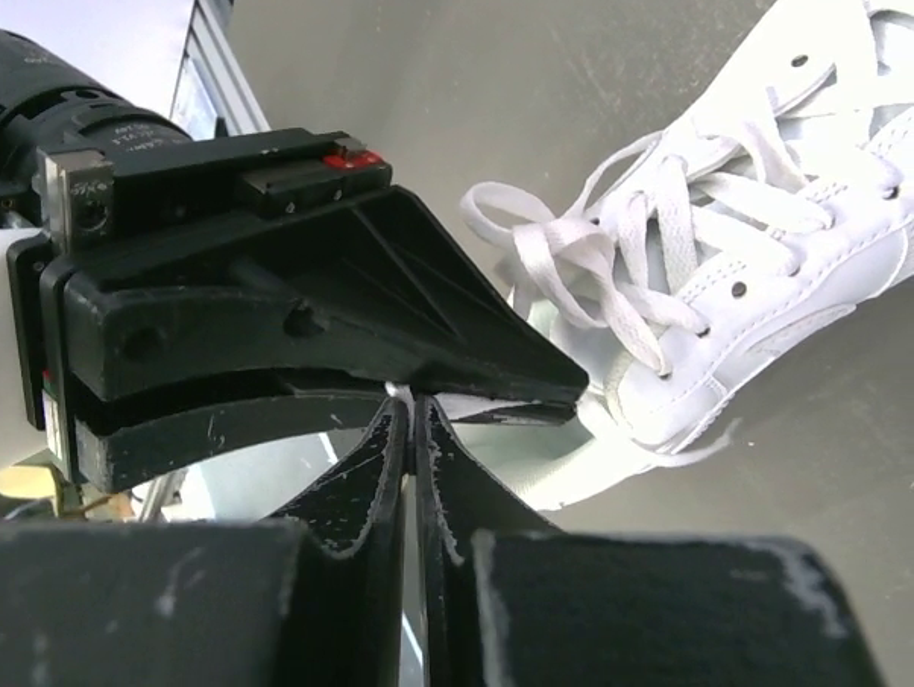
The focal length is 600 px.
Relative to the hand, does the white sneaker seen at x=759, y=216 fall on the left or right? I'd say right.
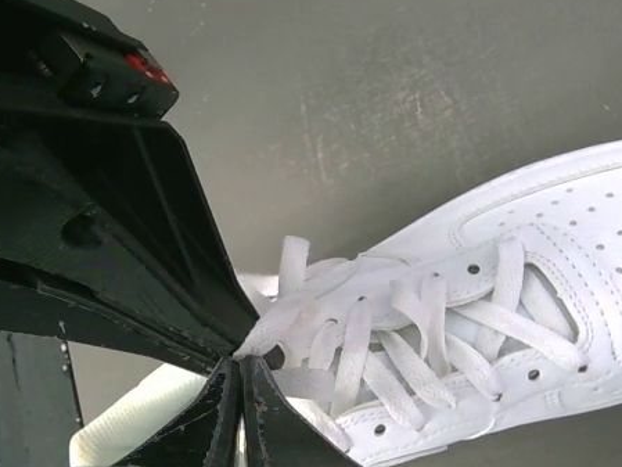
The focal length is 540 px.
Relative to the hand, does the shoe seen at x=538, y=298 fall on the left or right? I'd say right.
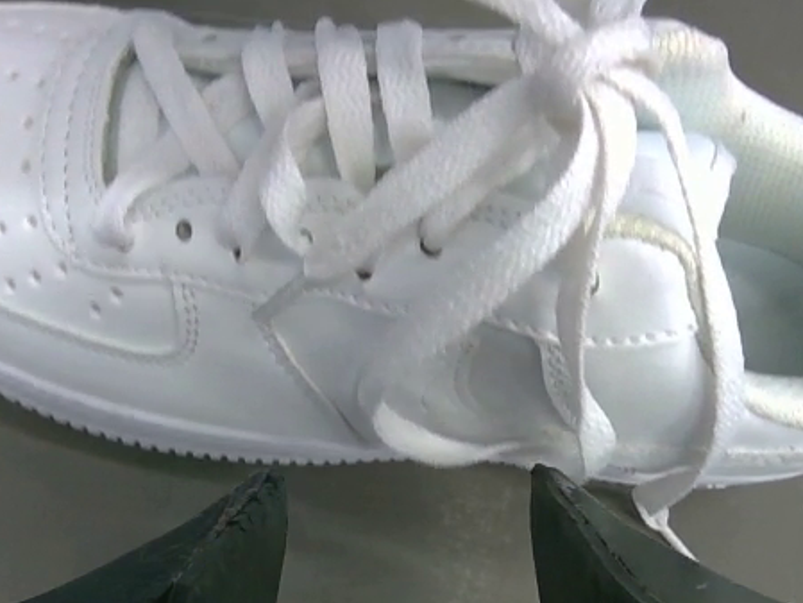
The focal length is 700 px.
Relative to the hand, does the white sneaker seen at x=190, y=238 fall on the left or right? I'd say left.
